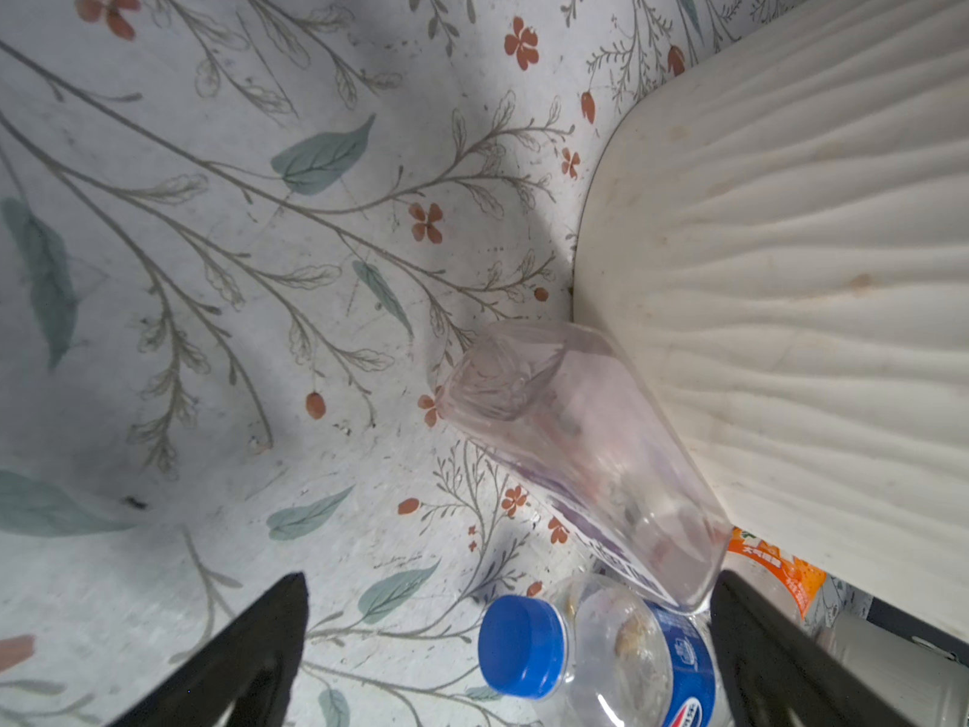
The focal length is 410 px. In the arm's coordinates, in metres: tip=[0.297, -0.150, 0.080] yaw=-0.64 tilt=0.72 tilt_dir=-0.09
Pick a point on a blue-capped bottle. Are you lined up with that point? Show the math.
Blue-capped bottle: pixel (609, 660)
Where the gripper would land if lowered straight down: (389, 496)
Error right in the picture ≈ 0.070 m
Error up in the picture ≈ -0.066 m
Picture right, in the arm's axes = (cos(yaw), sin(yaw)) = (cos(-0.64), sin(-0.64)) = (0.802, -0.597)
Picture up, in the arm's axes = (-sin(yaw), cos(yaw)) = (0.597, 0.802)
Move = error right * picture right + error up * picture up = 0.070 * (0.802, -0.597) + (-0.066) * (0.597, 0.802) = (0.017, -0.095) m
Goal = tip + move = (0.297, -0.150) + (0.017, -0.095) = (0.314, -0.245) m
Distance to move = sqrt(0.017^2 + (-0.095)^2) = 0.097 m
Lined up (within 0.02 m)? 0.097 >= 0.02, so no
